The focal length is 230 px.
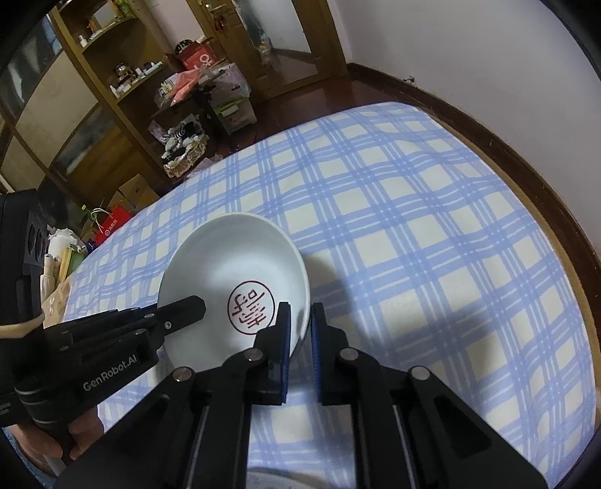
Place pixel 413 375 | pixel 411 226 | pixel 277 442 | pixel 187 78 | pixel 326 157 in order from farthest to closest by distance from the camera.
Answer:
pixel 187 78
pixel 326 157
pixel 411 226
pixel 277 442
pixel 413 375

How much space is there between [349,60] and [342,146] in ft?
6.184

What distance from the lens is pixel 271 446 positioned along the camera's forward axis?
123 millimetres

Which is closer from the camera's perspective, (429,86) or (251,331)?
(251,331)

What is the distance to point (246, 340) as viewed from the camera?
156mm

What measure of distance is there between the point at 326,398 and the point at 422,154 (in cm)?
26.5

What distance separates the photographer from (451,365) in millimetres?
118

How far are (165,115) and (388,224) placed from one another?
1.505 meters

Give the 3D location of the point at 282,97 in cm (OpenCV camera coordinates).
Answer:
(-14.4, -116.4, 157.1)

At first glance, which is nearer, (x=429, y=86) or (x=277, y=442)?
(x=277, y=442)

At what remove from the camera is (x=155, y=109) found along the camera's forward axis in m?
1.009

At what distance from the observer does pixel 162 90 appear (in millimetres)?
865

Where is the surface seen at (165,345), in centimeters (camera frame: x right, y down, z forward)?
(-9.0, 6.7, 12.5)

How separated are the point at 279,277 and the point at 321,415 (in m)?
0.105

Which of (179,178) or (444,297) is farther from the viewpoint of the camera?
(179,178)

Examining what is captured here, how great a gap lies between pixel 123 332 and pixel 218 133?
1510 millimetres

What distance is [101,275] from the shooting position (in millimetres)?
317

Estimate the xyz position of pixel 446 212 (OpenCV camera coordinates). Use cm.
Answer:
(13.6, -3.0, 18.4)

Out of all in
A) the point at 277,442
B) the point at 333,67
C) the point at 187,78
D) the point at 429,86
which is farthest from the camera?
the point at 333,67

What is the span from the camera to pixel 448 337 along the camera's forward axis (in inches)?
5.07

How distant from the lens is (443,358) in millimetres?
123

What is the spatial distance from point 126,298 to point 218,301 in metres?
0.212

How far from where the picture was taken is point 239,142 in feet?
4.192
